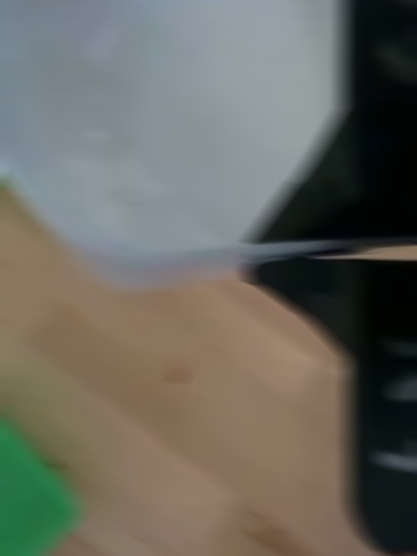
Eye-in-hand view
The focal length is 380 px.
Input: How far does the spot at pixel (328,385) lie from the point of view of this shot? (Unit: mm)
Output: 348 millimeters.
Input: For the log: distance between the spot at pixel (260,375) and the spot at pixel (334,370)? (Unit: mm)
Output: 73 millimeters.
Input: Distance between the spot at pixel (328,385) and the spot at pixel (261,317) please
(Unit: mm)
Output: 89 millimeters.
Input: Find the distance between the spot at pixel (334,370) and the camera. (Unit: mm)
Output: 353 millimeters.
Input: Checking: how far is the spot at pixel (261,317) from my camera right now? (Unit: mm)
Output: 360 millimeters.
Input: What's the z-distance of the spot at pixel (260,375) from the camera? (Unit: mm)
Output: 343 millimeters.
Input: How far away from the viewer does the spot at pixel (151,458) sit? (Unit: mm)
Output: 312 millimeters.
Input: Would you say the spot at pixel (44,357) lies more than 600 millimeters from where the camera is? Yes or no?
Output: No.
